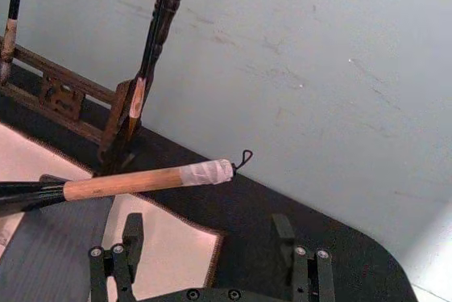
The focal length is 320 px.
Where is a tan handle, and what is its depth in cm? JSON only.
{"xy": [214, 171], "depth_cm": 20.5}
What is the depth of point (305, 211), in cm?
44.8
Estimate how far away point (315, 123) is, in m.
0.430
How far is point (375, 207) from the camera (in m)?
0.448
